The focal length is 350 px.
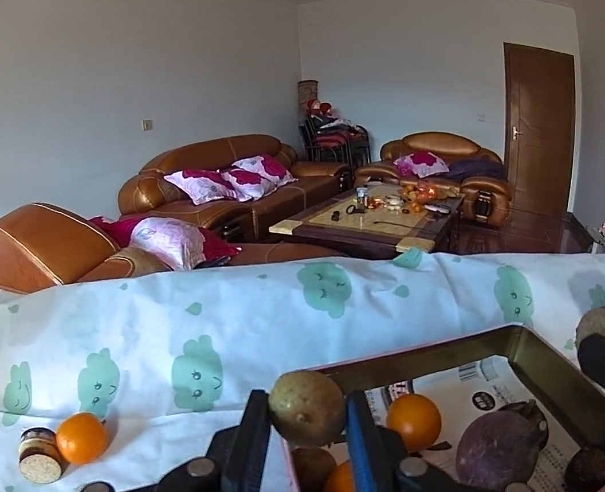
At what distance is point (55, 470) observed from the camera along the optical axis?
0.517 feet

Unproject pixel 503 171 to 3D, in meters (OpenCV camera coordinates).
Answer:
(2.059, -0.860, 3.171)

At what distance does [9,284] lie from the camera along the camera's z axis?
1.036 metres

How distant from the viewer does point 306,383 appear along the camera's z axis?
0.339 ft

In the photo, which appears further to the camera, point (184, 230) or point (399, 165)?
point (399, 165)

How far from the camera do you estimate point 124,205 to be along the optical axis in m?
2.351

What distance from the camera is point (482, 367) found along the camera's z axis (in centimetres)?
24.2

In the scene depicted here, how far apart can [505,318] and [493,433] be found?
158 millimetres

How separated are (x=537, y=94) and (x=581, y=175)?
108.8cm

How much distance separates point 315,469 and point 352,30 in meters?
4.840

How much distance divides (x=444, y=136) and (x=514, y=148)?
930mm

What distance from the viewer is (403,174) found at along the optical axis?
133.46 inches

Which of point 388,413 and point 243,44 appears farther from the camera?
point 243,44

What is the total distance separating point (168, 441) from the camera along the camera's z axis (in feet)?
0.656

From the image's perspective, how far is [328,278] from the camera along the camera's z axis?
29.8 cm

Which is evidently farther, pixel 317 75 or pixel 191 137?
pixel 317 75

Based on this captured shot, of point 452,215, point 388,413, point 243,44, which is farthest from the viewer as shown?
point 243,44

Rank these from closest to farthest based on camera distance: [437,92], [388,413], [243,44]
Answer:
[388,413], [243,44], [437,92]

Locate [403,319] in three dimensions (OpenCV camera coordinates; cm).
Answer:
(8.0, 5.7, 26.7)

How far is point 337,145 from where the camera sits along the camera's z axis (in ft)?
12.897

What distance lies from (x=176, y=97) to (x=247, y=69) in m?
1.087

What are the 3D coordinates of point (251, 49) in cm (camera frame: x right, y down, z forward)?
(-56.7, -225.7, 351.0)

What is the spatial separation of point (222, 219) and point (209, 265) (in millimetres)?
712
